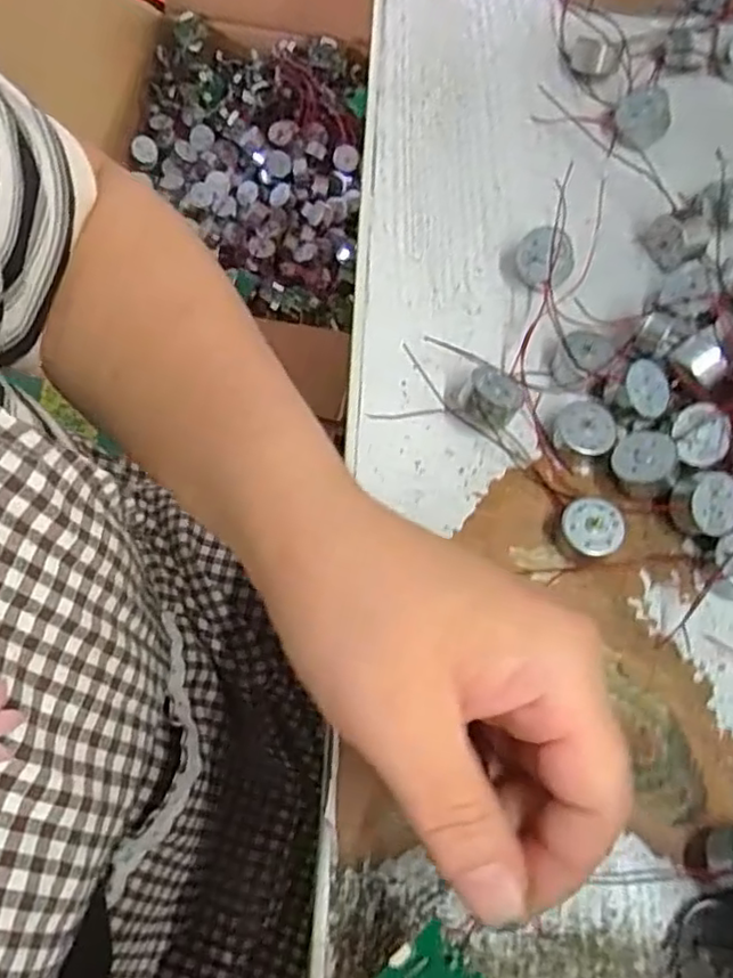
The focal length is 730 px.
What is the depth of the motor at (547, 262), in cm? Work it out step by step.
Edge pixels: (544, 225), (543, 291)
True size ≈ 2.9 cm
Apparent size = √((544 − 543)² + (291 − 225)²) = 66 px
Depth = focal length × true size / apparent size = 730 × 2.9 / 66 = 32.1 cm
